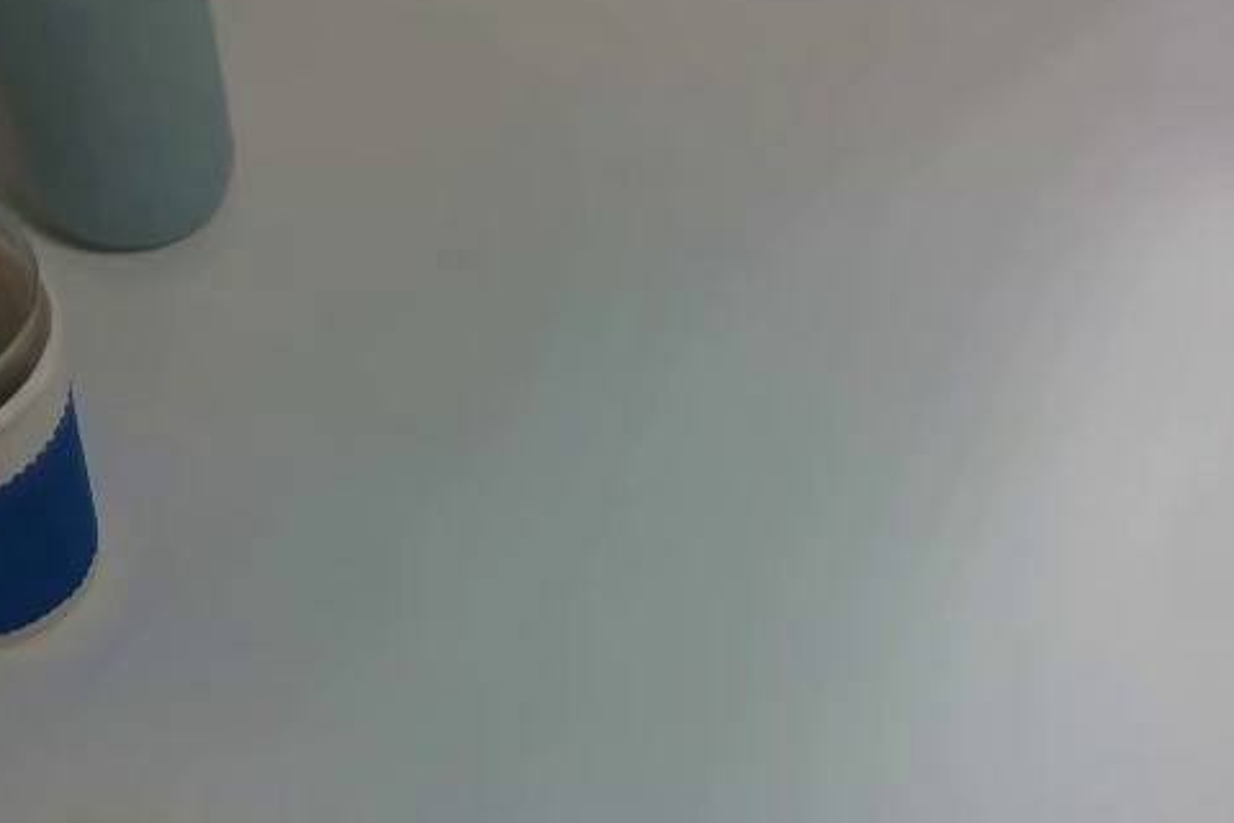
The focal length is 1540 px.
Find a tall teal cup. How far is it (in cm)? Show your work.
Pixel: (104, 65)
Edges: (10, 111), (218, 76)
Span in pixels = sqrt((218 - 10)^2 + (111 - 76)^2) = 211 px
Actual span: about 5.7 cm
Distance = focal length * actual span / span in pixels = 1540 * 5.7 / 211 = 41.6 cm
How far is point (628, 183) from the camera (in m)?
0.51
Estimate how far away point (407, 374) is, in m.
0.45
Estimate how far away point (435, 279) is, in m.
0.47
